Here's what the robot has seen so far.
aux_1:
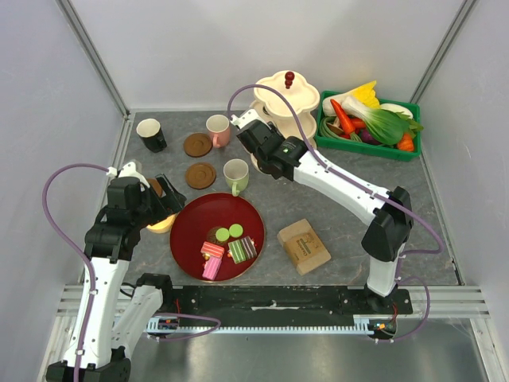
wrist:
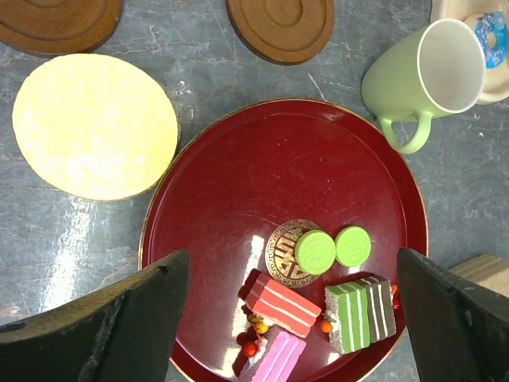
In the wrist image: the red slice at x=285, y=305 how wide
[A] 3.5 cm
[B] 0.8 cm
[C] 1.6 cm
A
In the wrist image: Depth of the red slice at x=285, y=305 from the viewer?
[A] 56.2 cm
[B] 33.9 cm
B
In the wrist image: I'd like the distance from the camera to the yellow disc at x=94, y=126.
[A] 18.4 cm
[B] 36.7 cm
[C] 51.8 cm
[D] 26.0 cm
D
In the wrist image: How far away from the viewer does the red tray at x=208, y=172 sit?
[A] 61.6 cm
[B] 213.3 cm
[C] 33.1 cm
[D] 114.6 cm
C
